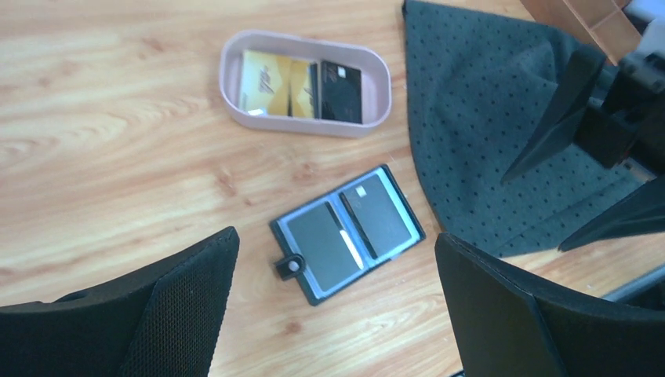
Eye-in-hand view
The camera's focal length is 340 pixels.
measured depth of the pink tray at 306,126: 0.379 meters
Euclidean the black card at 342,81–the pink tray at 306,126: 0.083 meters
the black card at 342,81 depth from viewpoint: 0.415 meters
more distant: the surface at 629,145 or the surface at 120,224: the surface at 120,224
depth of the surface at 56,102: 0.347 meters
